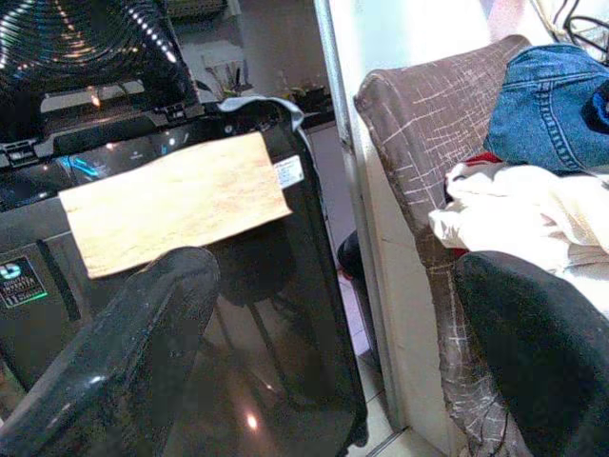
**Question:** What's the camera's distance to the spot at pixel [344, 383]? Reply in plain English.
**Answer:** The spot at pixel [344, 383] is at a depth of 91.2cm.

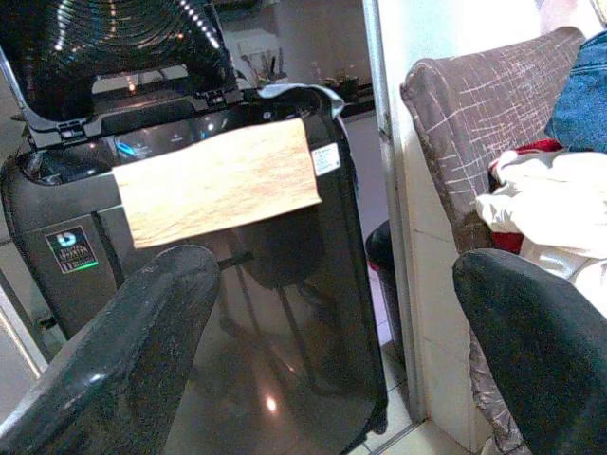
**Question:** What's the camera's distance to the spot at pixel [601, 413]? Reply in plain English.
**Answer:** The spot at pixel [601, 413] is at a depth of 5.7cm.

